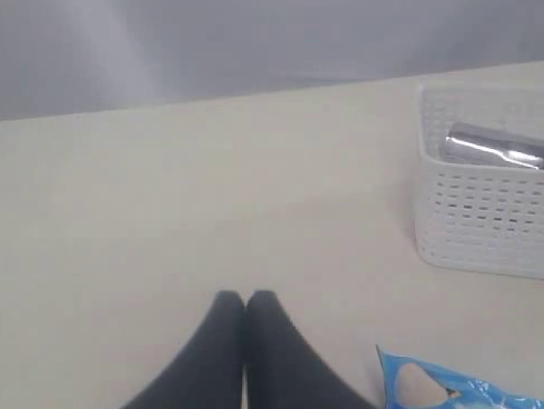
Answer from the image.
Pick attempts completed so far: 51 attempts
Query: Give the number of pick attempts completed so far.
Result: 51 attempts
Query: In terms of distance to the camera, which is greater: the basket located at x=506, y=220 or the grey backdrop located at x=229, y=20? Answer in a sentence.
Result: Comparing the basket located at x=506, y=220 with the grey backdrop located at x=229, y=20, the object at greater depth is the grey backdrop.
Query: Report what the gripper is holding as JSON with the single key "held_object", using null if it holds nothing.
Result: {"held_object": null}
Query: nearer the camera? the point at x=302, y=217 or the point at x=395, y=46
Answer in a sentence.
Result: For the point at x=302, y=217 versus the point at x=395, y=46, closer to the camera is the point at x=302, y=217.
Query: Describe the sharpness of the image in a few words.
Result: Slightly soft and hazy
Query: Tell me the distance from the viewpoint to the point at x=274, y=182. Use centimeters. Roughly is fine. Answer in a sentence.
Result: Judging by eye, the point at x=274, y=182 is 51 cm from the camera.
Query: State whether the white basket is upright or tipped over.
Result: Upright
